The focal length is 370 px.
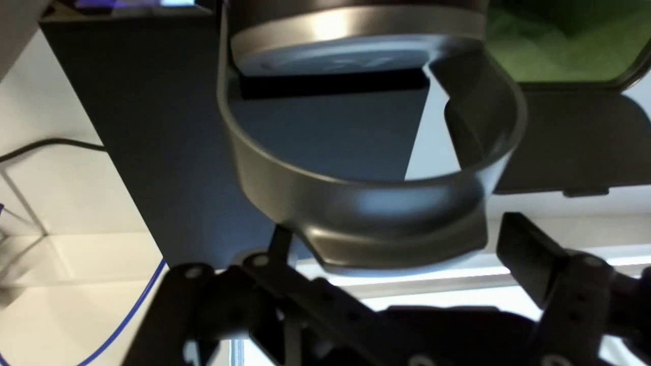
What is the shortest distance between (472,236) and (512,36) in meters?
0.385

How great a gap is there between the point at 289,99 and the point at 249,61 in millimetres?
68

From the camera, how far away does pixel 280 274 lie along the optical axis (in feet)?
0.349

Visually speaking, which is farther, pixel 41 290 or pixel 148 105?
pixel 41 290

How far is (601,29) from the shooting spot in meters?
0.438

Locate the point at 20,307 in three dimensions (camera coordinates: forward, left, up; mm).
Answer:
(640, 528, -211)

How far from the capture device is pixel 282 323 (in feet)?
0.321

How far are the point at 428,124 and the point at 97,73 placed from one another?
572 mm

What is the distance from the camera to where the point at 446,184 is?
11.3cm

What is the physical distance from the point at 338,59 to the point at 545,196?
0.964 meters

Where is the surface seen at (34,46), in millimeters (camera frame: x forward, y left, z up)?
(459, 360, 170)

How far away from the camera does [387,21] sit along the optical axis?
12.3 centimetres

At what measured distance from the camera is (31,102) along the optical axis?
514 millimetres

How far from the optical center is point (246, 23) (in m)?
0.143

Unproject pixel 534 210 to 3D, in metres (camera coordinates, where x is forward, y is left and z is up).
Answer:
(0.985, -0.544, -0.069)

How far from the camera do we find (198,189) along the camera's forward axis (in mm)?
263

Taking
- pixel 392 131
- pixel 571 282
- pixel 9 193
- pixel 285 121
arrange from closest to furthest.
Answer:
pixel 571 282
pixel 285 121
pixel 392 131
pixel 9 193

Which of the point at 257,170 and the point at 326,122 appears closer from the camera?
the point at 257,170

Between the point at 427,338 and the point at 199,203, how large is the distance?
22.5cm

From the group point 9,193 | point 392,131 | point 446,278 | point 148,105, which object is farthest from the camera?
point 446,278

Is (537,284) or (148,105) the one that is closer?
(537,284)

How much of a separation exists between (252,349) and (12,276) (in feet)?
1.473

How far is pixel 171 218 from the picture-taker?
28.1cm
